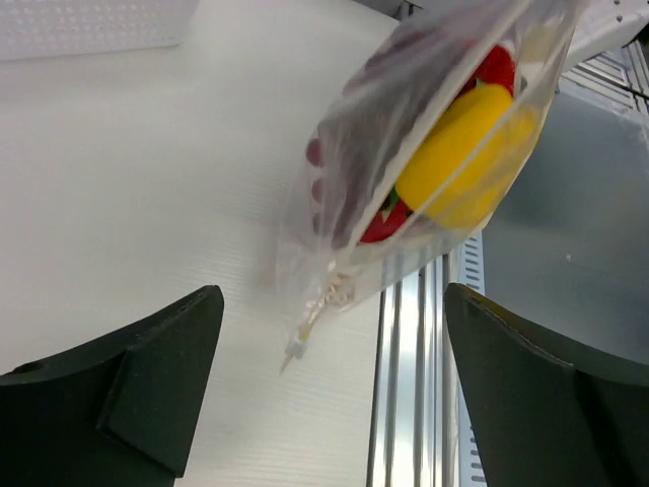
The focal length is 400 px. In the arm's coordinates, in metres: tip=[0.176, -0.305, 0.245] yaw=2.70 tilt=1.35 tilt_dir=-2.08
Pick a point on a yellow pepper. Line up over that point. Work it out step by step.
Yellow pepper: pixel (467, 126)
Going straight down, the gripper lands at: (254, 379)
Gap right in the image ≈ 0.069 m
Gap up in the image ≈ 0.095 m
Image right, in the arm's axes = (cos(yaw), sin(yaw)) = (cos(2.70), sin(2.70)) = (-0.904, 0.427)
Image up, in the arm's axes = (-sin(yaw), cos(yaw)) = (-0.427, -0.904)
Move = gap right * image right + gap up * image up = 0.069 * (-0.904, 0.427) + 0.095 * (-0.427, -0.904) = (-0.103, -0.056) m
Goal = tip + move = (0.176, -0.305) + (-0.103, -0.056) = (0.073, -0.361) m
Distance to move = sqrt((-0.103)^2 + (-0.056)^2) = 0.117 m
Already lined up (within 0.02 m)? 0.117 >= 0.02, so no
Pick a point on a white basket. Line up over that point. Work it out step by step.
White basket: pixel (37, 27)
Going straight down, the gripper lands at: (254, 379)
Gap right in the image ≈ -0.231 m
Gap up in the image ≈ 0.281 m
Image right, in the arm's axes = (cos(yaw), sin(yaw)) = (cos(2.70), sin(2.70)) = (-0.904, 0.427)
Image up, in the arm's axes = (-sin(yaw), cos(yaw)) = (-0.427, -0.904)
Move = gap right * image right + gap up * image up = -0.231 * (-0.904, 0.427) + 0.281 * (-0.427, -0.904) = (0.089, -0.353) m
Goal = tip + move = (0.176, -0.305) + (0.089, -0.353) = (0.265, -0.658) m
Distance to move = sqrt(0.089^2 + (-0.353)^2) = 0.364 m
Already lined up (within 0.02 m)? 0.364 >= 0.02, so no
